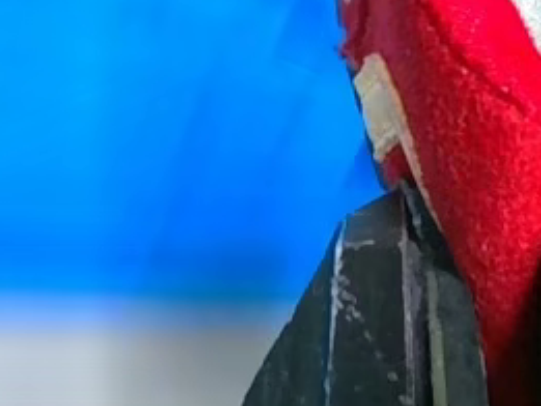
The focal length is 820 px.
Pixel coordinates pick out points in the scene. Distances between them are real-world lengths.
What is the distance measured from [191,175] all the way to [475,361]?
24.8 centimetres

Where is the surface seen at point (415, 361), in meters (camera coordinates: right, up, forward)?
(0.011, -0.012, 0.062)

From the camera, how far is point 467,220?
68 millimetres

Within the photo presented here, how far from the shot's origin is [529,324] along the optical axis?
0.227ft

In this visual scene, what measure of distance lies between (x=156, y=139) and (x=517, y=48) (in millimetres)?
233

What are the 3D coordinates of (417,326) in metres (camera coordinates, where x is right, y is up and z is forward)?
(0.012, -0.010, 0.064)

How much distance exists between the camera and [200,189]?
31.0 cm

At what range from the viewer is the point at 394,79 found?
77 mm

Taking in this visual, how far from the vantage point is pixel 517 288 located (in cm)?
6.8

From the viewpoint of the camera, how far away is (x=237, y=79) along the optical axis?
0.922 feet

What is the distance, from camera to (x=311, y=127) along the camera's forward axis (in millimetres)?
299

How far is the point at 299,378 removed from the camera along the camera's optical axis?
63 mm

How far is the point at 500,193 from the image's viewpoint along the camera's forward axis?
6.6 centimetres

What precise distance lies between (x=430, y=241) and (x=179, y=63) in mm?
213

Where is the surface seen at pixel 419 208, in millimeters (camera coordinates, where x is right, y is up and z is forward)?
(14, 0, 75)

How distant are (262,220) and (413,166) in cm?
25.1
